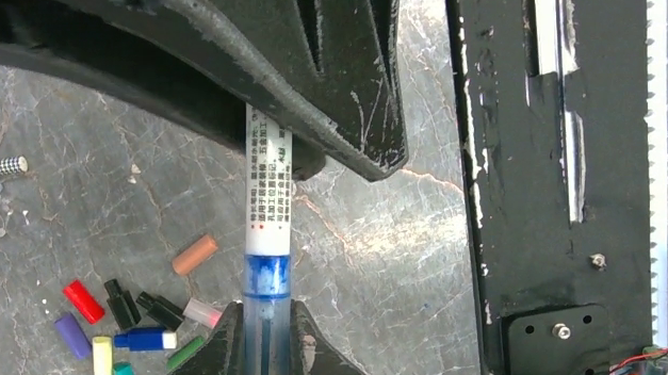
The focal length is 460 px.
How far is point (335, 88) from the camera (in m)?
0.093
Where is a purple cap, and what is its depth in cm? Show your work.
Position in the image: (72, 335)
Edge pixels: (61, 317), (87, 356)
Span in the image = √((87 - 61)² + (356 - 317)²) = 47 px
Real span ≈ 3.2 cm
Distance from the camera = focal length × real span / span in the image = 460 × 3.2 / 47 = 31.3 cm
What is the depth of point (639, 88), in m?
0.289
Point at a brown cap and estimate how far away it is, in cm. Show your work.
Position in the image: (201, 249)
Edge pixels: (175, 270), (214, 240)
Span in the image = √((214 - 175)² + (270 - 240)²) = 49 px
Real span ≈ 3.3 cm
Distance from the camera = focal length × real span / span in the image = 460 × 3.3 / 49 = 31.0 cm
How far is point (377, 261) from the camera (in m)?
0.311
